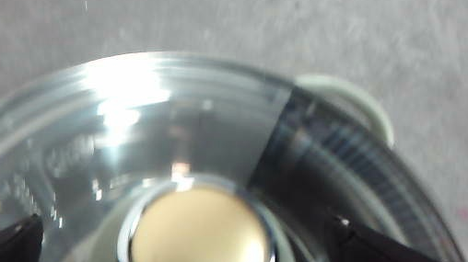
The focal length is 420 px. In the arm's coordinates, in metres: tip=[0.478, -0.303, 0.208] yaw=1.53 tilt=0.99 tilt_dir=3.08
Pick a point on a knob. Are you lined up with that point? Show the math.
Knob: at (200, 256)
Spot straight below the gripper: (183, 225)
Offset right in the picture ≈ 0.005 m
Offset up in the picture ≈ -0.013 m
Picture right, in the arm's axes = (cos(yaw), sin(yaw)) = (cos(1.53), sin(1.53)) = (0.041, 0.999)
Picture up, in the arm's axes = (-sin(yaw), cos(yaw)) = (-0.999, 0.041)
Move = offset right × picture right + offset up × picture up = 0.005 × (0.041, 0.999) + (-0.013) × (-0.999, 0.041) = (0.013, 0.004) m
New position = tip + move = (0.478, -0.303) + (0.013, 0.004) = (0.491, -0.299) m
Distance to move = √(0.013² + 0.004²) = 0.014 m
Lined up (within 0.02 m)? 0.014 < 0.02, so yes
